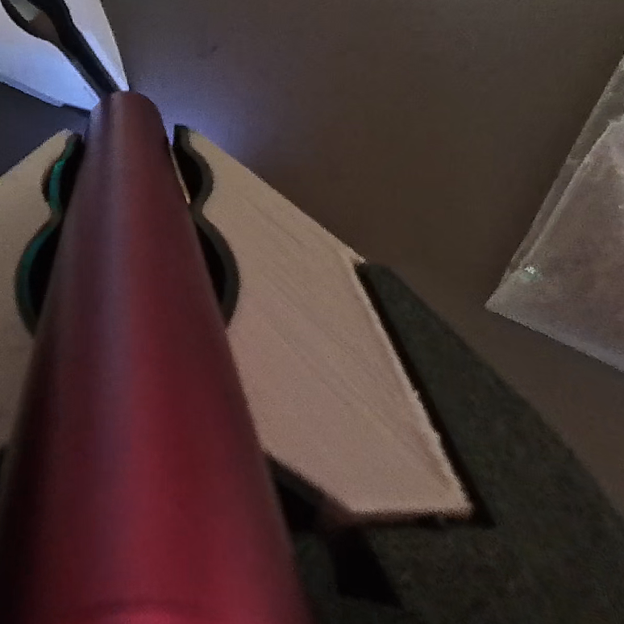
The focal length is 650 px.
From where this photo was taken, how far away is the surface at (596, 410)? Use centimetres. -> 14.8 cm
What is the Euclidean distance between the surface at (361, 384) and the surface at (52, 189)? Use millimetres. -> 59 mm
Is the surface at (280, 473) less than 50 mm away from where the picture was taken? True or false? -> False
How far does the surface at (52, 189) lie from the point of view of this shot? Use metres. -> 0.102 m
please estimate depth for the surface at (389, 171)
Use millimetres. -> 176 mm
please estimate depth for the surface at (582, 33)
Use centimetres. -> 18.6 cm
